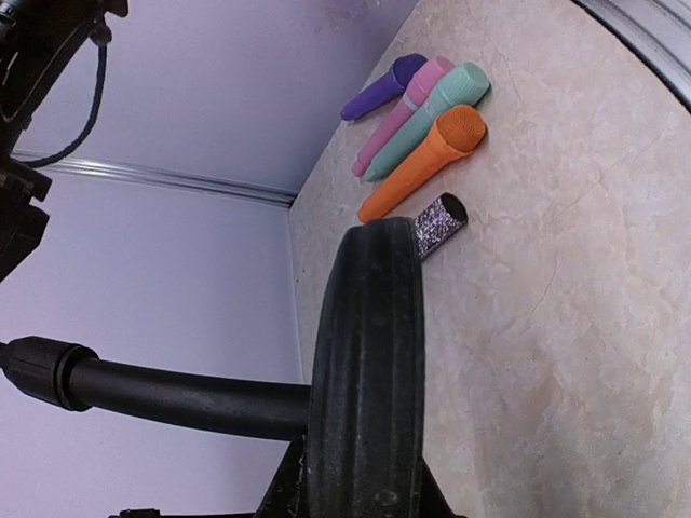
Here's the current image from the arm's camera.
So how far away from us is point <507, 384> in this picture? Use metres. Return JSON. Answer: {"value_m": 0.300}
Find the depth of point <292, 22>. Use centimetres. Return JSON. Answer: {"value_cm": 57.8}
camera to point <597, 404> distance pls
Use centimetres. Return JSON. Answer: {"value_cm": 22.0}
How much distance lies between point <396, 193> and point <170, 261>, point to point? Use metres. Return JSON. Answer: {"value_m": 0.524}
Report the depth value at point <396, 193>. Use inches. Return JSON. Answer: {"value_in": 18.0}
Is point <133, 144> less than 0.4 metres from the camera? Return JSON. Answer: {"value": false}
